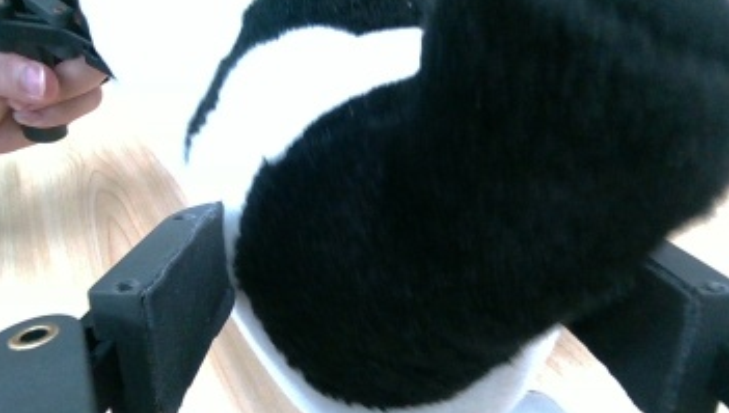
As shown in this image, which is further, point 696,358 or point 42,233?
point 42,233

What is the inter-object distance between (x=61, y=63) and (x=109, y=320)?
0.222m

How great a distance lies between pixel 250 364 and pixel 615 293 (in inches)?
7.51

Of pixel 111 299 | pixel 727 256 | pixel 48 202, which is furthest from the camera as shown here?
pixel 48 202

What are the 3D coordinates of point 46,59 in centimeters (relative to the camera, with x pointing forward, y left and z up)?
(21.8, 15.8, 7.3)

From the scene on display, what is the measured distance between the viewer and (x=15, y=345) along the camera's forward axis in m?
0.054

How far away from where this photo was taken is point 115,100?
0.432m

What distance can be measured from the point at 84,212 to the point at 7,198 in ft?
0.304

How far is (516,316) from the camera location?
0.235 feet

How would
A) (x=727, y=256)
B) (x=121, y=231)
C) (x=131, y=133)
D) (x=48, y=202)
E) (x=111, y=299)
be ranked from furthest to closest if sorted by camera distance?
(x=131, y=133) → (x=48, y=202) → (x=121, y=231) → (x=727, y=256) → (x=111, y=299)

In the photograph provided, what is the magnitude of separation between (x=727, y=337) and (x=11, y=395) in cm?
9.3

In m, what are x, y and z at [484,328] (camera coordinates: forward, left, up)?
(0.074, -0.020, -0.020)

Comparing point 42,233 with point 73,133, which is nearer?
point 42,233

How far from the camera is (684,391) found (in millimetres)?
69

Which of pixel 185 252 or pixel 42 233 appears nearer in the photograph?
pixel 185 252

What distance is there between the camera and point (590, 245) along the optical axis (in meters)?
0.064

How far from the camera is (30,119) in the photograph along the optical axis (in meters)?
0.245

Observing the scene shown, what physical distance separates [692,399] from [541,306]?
26 mm

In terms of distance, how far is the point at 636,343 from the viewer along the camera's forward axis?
0.076 metres

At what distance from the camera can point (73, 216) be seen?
329 mm

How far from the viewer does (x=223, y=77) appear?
117 mm

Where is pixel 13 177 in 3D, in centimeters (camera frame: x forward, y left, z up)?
(38.1, 30.4, 2.5)
